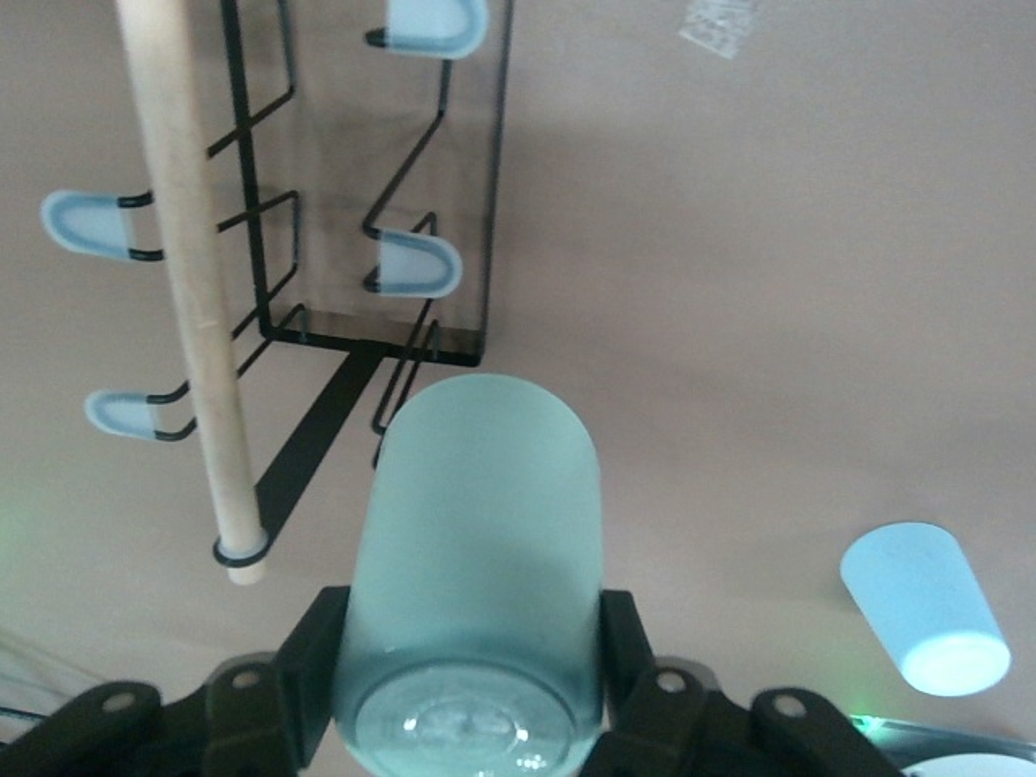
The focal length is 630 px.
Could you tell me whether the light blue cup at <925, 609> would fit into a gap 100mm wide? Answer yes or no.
Yes
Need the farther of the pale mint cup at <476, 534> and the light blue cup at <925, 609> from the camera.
light blue cup
